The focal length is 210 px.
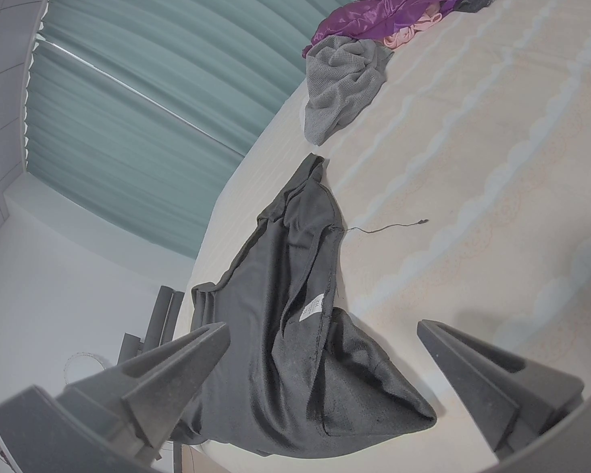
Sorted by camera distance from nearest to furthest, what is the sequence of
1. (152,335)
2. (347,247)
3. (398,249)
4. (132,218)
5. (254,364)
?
1. (398,249)
2. (347,247)
3. (254,364)
4. (152,335)
5. (132,218)

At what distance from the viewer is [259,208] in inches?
19.80

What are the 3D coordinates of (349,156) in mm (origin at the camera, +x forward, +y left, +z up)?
(265, -72, 109)

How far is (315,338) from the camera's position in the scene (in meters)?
0.161

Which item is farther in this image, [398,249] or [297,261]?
[297,261]

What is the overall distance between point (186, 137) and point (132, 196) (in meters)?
0.938

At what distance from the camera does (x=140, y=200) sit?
1.879 metres

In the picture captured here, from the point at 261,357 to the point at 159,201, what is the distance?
2.229 meters

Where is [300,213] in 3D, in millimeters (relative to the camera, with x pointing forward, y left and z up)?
(295, -7, 32)

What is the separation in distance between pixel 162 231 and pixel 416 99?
8.625 feet

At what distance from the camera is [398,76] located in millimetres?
243

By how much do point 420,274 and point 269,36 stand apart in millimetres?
1621

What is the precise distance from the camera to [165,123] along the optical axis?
1.386 meters

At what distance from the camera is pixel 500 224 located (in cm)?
9.3

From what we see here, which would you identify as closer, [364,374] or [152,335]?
[364,374]

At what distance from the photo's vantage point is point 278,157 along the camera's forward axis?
0.579 m

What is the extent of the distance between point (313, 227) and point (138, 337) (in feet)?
7.949

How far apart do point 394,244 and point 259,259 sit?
257 mm

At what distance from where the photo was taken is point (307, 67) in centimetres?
29.8

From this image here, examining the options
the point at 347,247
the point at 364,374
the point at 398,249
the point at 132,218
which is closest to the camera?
the point at 364,374

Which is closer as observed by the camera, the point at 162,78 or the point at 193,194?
the point at 162,78

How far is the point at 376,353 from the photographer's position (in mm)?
124

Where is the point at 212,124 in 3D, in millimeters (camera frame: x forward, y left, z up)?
(1443, 659, 851)
